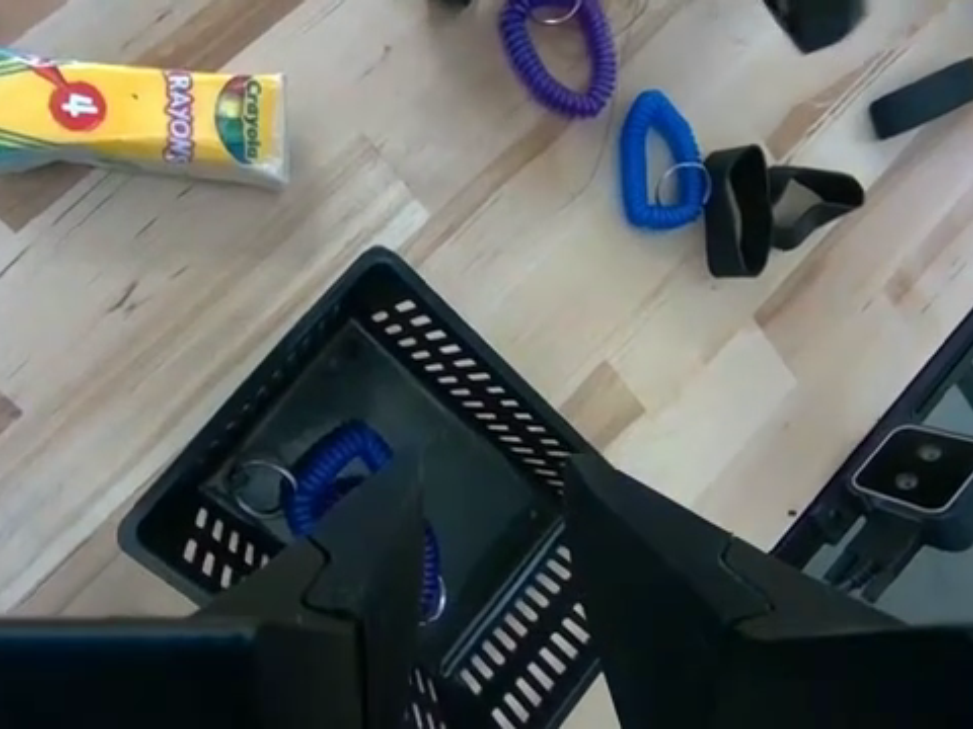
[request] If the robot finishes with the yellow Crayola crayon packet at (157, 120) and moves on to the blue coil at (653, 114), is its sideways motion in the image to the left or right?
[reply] Right
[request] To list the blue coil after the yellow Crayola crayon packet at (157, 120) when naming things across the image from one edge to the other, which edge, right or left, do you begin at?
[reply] Left
